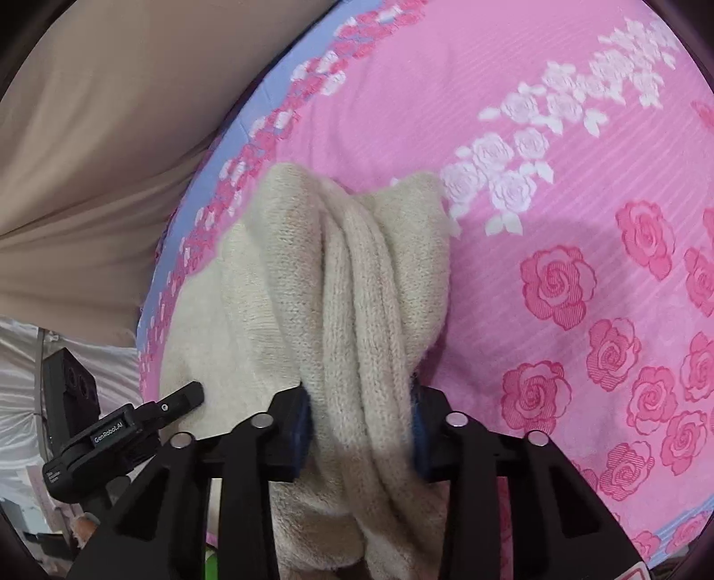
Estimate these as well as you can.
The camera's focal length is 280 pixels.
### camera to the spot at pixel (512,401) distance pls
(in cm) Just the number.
11

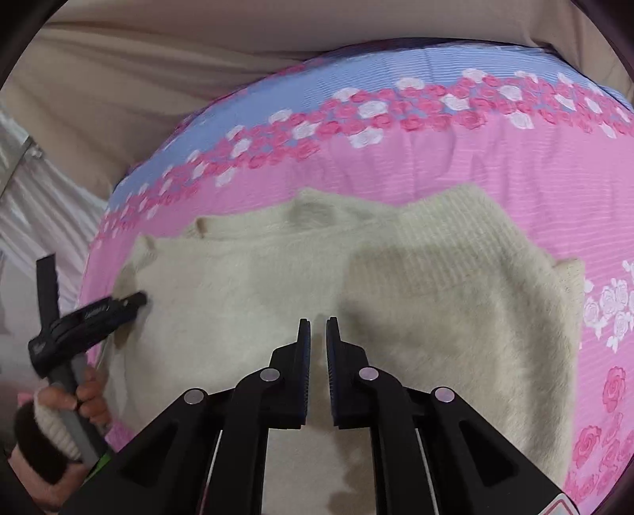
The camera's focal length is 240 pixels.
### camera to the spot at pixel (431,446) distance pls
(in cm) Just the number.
6

